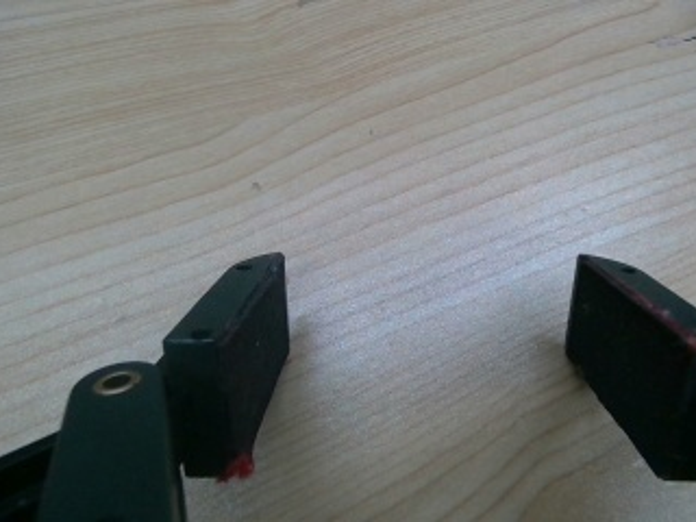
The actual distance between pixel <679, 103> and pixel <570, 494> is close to 12 centimetres.
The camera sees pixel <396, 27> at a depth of 16 centimetres.
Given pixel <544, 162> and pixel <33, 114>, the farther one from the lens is pixel <33, 114>.
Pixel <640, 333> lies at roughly 7 centimetres from the camera.
